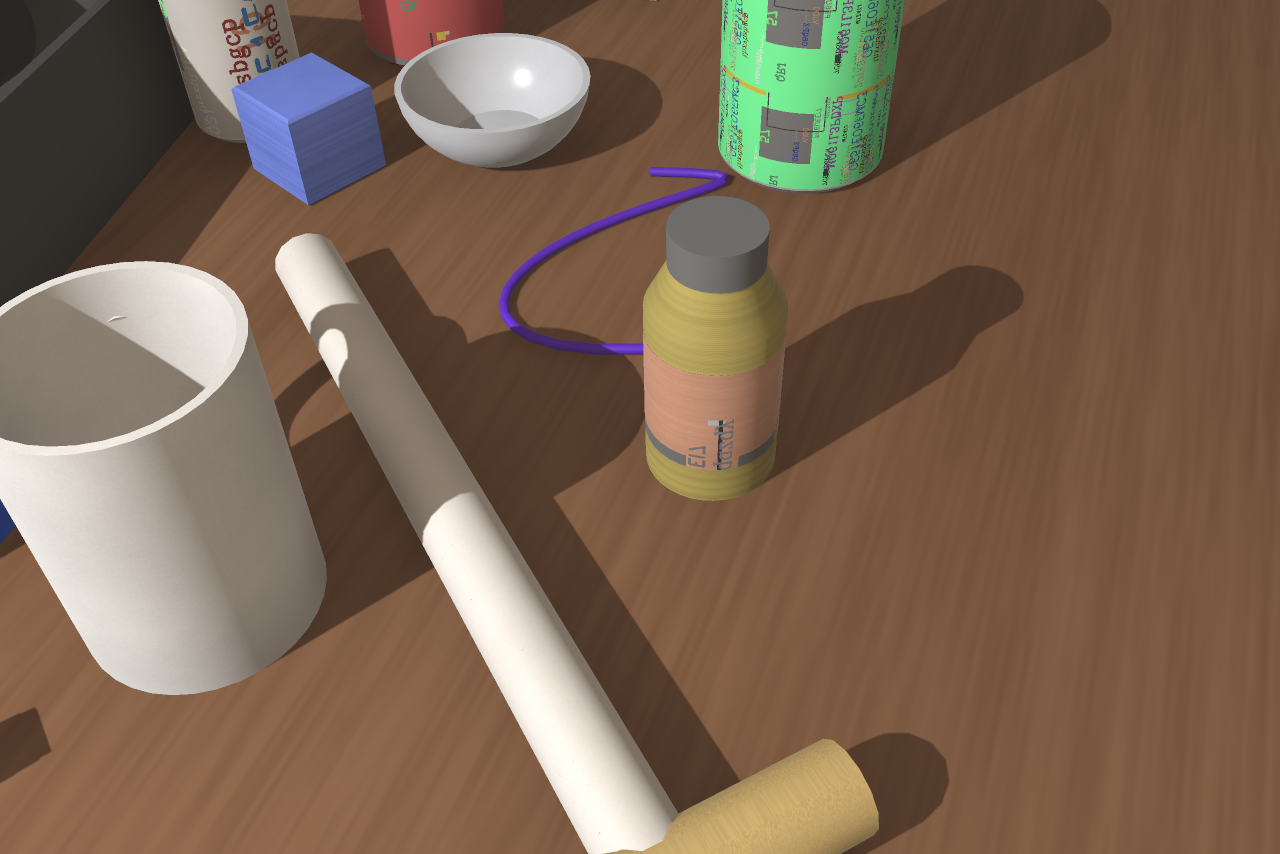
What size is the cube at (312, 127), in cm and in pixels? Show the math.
Real span ≈ 5.8 cm
Endpoints: (284, 64), (339, 189)
Span in the image = √((339 − 284)² + (189 − 64)²) = 137 px
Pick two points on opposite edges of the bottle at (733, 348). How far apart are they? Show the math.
Real span ≈ 4.3 cm
Endpoints: (643, 348), (784, 348)
Span in the image = 784 − 643 = 141 px
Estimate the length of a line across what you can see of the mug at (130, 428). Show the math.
Real span ≈ 12.4 cm
Endpoints: (80, 271), (213, 689)
Span in the image = √((213 − 80)² + (689 − 271)²) = 439 px
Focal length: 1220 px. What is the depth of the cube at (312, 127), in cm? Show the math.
Distance from the camera = focal length × real span ÷ span in the image = 1220 × 5.8 ÷ 137 = 51.6 cm
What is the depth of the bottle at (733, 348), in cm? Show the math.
Distance from the camera = focal length × real span ÷ span in the image = 1220 × 4.3 ÷ 141 = 37.2 cm
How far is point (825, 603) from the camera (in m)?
0.376
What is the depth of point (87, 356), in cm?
34.9
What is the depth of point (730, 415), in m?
0.379
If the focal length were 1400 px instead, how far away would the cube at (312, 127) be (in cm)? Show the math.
Distance from the camera = focal length × real span ÷ span in the image = 1400 × 5.8 ÷ 137 = 59.3 cm
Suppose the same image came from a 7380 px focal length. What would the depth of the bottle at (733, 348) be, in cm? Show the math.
Distance from the camera = focal length × real span ÷ span in the image = 7380 × 4.3 ÷ 141 = 225.1 cm
